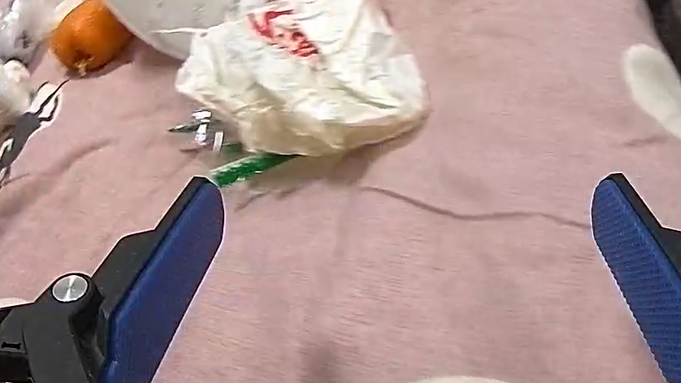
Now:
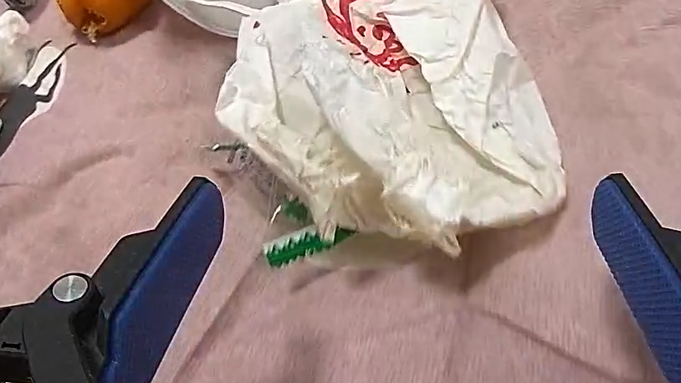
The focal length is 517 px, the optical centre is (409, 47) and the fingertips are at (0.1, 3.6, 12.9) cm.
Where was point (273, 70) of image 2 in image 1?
[215, 58]
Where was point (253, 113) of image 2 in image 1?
[201, 82]
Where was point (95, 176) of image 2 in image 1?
[90, 161]
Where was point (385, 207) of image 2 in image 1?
[291, 128]
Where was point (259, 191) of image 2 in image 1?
[215, 157]
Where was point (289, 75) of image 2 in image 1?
[227, 60]
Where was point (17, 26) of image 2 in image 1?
[19, 71]
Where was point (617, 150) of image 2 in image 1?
[465, 80]
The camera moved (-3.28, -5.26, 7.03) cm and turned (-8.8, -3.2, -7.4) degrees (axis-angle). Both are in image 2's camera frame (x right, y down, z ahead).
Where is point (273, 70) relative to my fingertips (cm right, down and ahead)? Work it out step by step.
Same point in image 1: (215, 58)
Lens distortion: small
Corrected for the turn = (215, 58) rotated by (8.8, 3.2, 7.4) degrees = (250, -44)
Shift in y = -44 - 70 = -114 px
Pixels from centre = -44 - 47 = -91 px
Depth = (focal length * move down - pixels from centre * move ahead) / shift = (517 * (-5.26) - (-91) * 7.03) / (-114) = (-2719.42 - (-639.73)) / (-114) = -2079.69 / (-114) = 18.2 cm
Right of the camera = (x - centre x) * depth / focal length = (273 - 409) * 18.2 / 517 = -4.8 cm
Down from the camera = (y - centre y) * depth / focal length = (70 - 47) * 18.2 / 517 = 0.8 cm
From the fingertips = (right, down, depth) - fingertips = (-4.8, 0.8, 18.2) - (0.1, 3.6, 12.9) = (-4.9, -2.8, 5.3) cm
Would the fingertips close on that exact spot? no
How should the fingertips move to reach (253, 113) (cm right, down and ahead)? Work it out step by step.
Same point in image 1: (201, 82)
Lens distortion: small
Corrected for the turn = (201, 82) rotated by (8.8, 3.2, 7.4) degrees = (235, -22)
Shift in y = -22 - 113 = -135 px
Pixels from centre = -22 - 47 = -69 px
Depth = (focal length * move down - pixels from centre * move ahead) / shift = (517 * (-5.26) - (-69) * 7.03) / (-135) = (-2719.42 - (-485.07)) / (-135) = -2234.35 / (-135) = 16.6 cm
Right of the camera: about -5.2 cm
Down from the camera: about 2.2 cm
From the fingertips = (right, down, depth) - fingertips = (-5.2, 2.2, 16.6) - (0.1, 3.6, 12.9) = (-5.3, -1.4, 3.7) cm
Would the fingertips close on that exact spot? no
